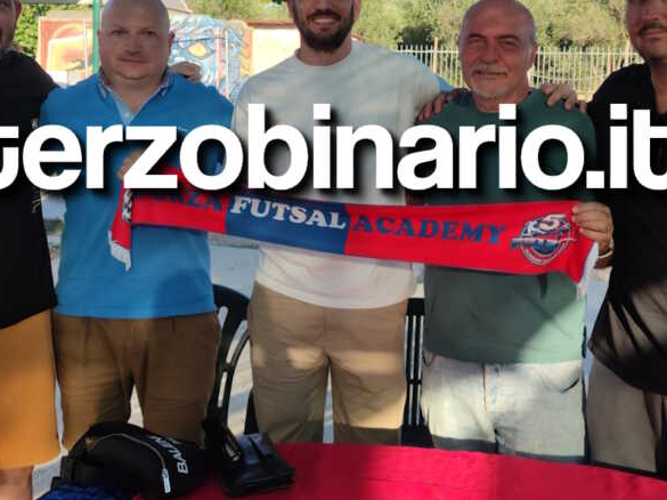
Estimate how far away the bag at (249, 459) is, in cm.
155.7
